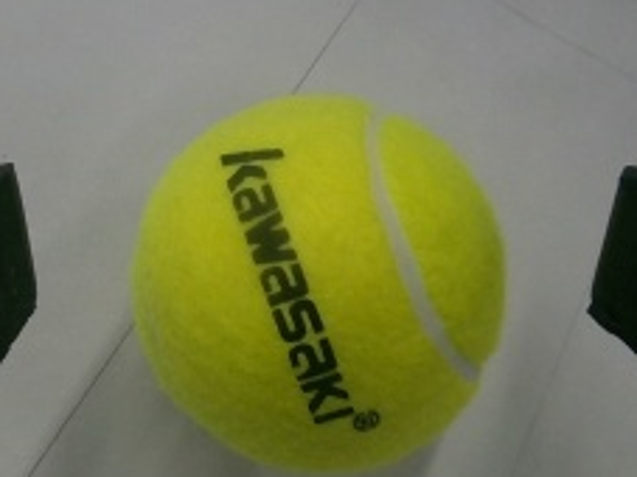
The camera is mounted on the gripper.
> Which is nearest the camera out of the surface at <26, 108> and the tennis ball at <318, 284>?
The tennis ball at <318, 284>
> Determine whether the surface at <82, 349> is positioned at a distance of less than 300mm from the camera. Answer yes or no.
Yes
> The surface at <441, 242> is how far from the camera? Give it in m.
~0.088m
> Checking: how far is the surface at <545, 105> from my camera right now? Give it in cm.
~18.0cm
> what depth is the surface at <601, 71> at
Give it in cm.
~18.9cm
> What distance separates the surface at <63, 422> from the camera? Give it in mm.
~126mm
